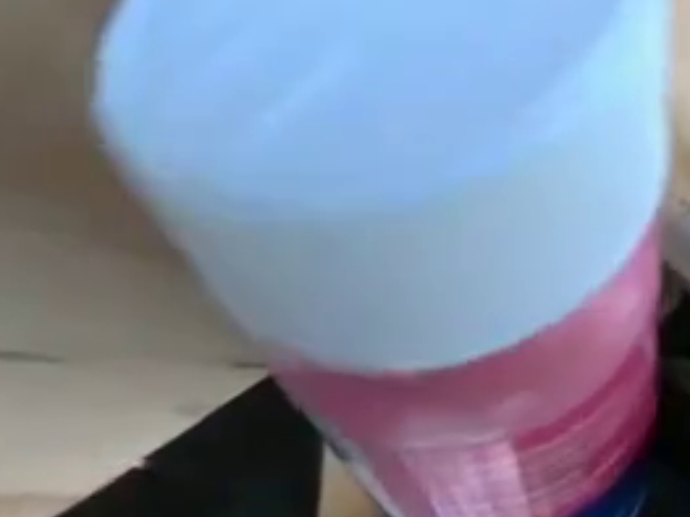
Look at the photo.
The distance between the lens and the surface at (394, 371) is 67 millimeters.
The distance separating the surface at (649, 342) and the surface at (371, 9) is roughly 43 millimeters.
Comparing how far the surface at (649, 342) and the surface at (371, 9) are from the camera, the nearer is the surface at (371, 9).
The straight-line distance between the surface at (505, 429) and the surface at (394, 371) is 13 millimeters.
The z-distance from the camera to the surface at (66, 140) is 77 millimeters.
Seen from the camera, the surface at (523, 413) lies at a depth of 71 millimeters.
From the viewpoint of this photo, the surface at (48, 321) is 91 millimeters away.
